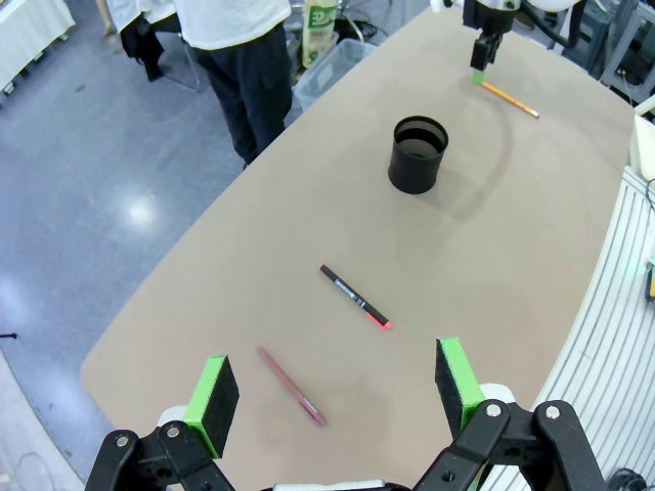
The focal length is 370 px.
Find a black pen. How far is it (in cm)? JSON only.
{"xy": [385, 324], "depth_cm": 51.3}
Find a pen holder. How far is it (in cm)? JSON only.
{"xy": [420, 137], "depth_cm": 55.7}
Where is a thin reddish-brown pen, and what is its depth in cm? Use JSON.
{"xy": [292, 388], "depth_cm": 49.0}
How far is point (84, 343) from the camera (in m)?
1.480
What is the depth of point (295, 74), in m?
1.804
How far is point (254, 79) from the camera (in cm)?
102.3
